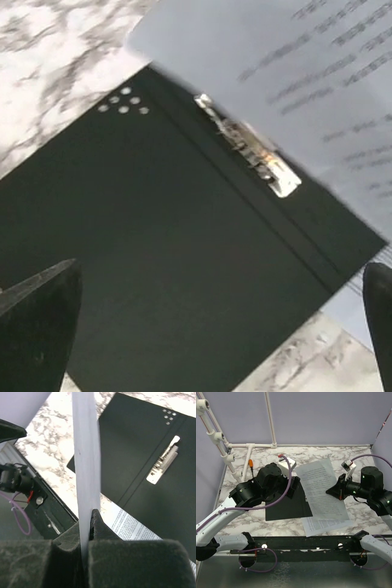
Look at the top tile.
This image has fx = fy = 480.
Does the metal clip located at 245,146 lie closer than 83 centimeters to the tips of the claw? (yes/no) Yes.
